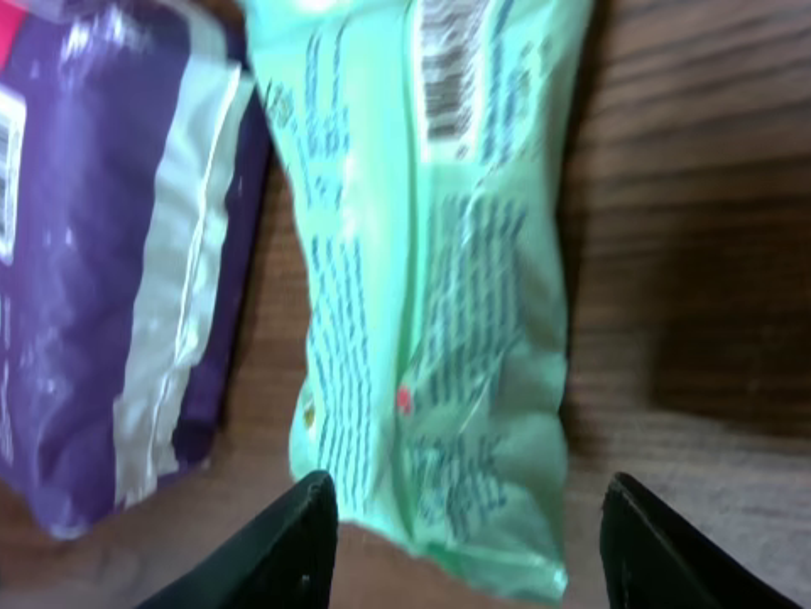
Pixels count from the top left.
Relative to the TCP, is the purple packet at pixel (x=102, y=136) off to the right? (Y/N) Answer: N
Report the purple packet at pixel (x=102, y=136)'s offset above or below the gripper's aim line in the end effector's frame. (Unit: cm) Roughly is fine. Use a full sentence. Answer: The TCP, moving up or down in the gripper's frame to center on the purple packet at pixel (x=102, y=136), needs to go 6 cm up.
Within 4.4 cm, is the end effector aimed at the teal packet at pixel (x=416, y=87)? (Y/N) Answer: N
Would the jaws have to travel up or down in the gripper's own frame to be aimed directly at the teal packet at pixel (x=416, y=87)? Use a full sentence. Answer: For pointing at the teal packet at pixel (x=416, y=87), the required vertical shift in the tool frame is up.
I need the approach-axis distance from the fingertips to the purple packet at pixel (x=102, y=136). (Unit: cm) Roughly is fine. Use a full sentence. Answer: Along where the gripper points, the separation between its tips and the purple packet at pixel (x=102, y=136) is 4 cm.
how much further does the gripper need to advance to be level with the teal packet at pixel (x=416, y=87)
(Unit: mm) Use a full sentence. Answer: Along the tool axis, the teal packet at pixel (x=416, y=87) sits beyond the tool tip by 27 mm.
